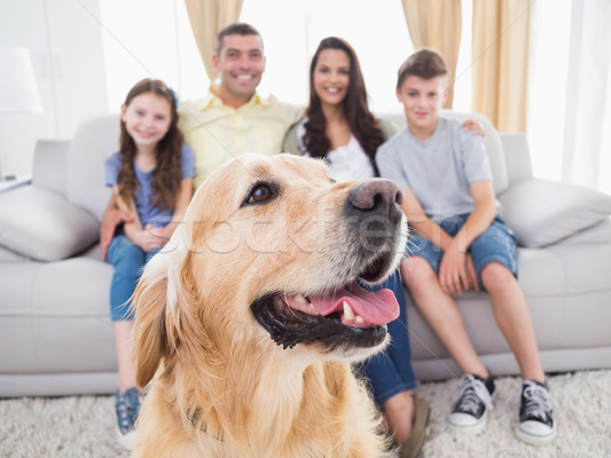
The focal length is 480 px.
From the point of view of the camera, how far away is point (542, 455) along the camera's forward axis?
54.4 inches

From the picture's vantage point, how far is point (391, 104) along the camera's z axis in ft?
7.60

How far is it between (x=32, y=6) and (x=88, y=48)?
0.64m

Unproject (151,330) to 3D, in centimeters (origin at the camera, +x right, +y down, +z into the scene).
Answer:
(-30, 20, 93)

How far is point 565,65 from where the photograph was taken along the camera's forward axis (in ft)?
12.1

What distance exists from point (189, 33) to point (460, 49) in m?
1.20

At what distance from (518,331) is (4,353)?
69.7 inches

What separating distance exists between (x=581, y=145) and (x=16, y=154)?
4849mm

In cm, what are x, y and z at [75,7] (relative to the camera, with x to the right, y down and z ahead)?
(-199, -192, 414)

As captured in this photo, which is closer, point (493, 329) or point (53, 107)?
point (493, 329)

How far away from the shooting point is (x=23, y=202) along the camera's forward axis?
1.94 meters

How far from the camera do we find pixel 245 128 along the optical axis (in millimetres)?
1602

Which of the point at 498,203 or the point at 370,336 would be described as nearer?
the point at 370,336

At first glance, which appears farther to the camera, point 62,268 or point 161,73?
point 161,73

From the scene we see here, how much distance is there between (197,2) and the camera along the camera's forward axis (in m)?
2.13

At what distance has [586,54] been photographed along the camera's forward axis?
3755mm

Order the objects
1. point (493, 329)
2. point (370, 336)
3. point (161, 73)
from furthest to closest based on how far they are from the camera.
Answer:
point (161, 73), point (493, 329), point (370, 336)

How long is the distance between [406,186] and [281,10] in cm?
111

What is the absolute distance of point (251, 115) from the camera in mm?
1681

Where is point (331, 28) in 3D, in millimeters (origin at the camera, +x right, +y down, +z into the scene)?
(117, -892, 2125)

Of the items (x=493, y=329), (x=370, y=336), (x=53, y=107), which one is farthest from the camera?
(x=53, y=107)

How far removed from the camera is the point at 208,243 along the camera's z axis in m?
0.94

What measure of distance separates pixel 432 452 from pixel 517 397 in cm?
43
